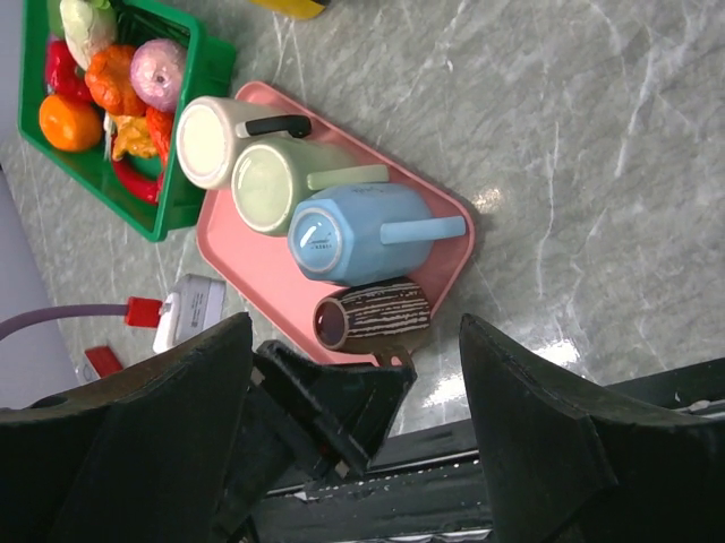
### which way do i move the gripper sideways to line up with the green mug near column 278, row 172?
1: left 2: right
1

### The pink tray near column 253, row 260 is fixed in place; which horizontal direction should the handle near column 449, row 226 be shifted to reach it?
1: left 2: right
1

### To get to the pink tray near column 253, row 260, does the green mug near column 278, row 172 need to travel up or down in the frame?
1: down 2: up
1

